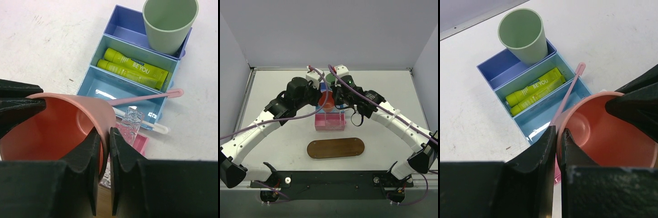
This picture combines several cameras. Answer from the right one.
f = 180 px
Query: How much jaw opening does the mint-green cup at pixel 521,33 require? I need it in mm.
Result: Around 86 mm.
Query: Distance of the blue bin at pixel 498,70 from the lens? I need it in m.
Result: Around 0.444 m.
